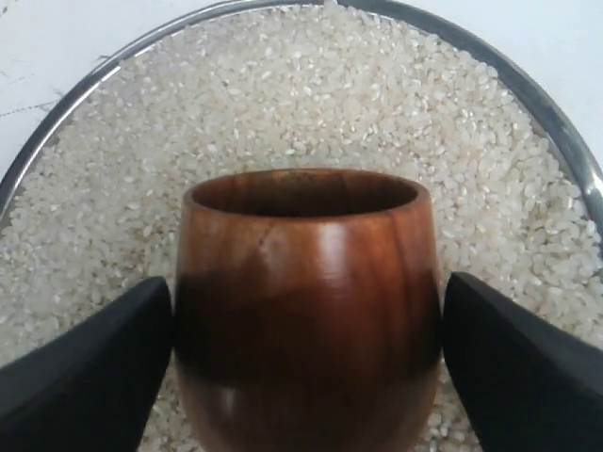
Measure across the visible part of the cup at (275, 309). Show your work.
Physical size: about 6.1 cm
Opposite edges: (175, 309), (439, 309)
Size in pixels = 439 - 175 = 264 px
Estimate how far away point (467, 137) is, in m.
0.158
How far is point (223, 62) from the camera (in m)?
0.182
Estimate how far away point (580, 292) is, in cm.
13.6
